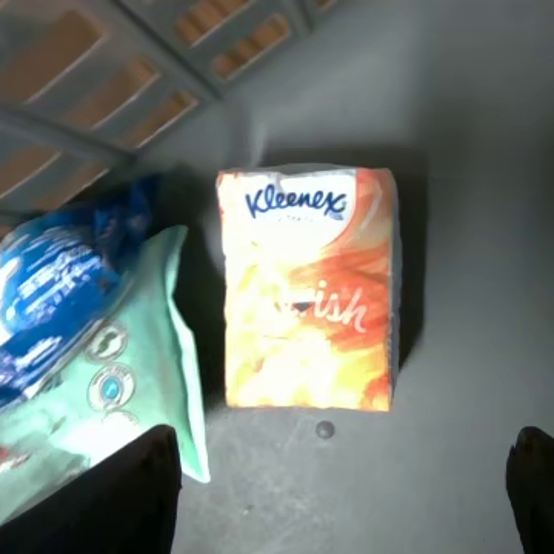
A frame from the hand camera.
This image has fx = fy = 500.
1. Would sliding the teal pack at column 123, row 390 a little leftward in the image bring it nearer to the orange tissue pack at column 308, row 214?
no
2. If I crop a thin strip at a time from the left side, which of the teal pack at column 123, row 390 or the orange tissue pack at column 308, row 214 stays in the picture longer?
the orange tissue pack
